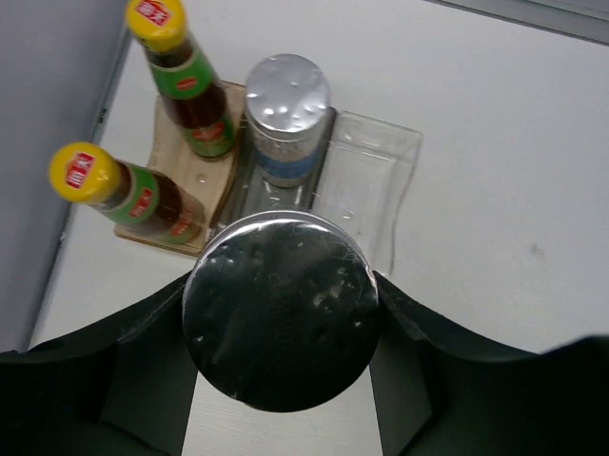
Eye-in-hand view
* **the spot at pixel x=28, y=154 depth (from camera):** 36 centimeters.
* **nearest pick (the spot at pixel x=431, y=280, the spot at pixel x=88, y=199):** The spot at pixel x=88, y=199.
* **camera proximity the spot at pixel x=46, y=97 vs the spot at pixel x=587, y=108:** The spot at pixel x=46, y=97.
* **the spot at pixel x=31, y=75 depth estimate:** 34 centimeters.
* **3D dist the spot at pixel x=28, y=154 to the spot at pixel x=431, y=280:** 42 centimeters.
* **lens-to-spot at pixel x=333, y=293 distance:** 11 centimeters.
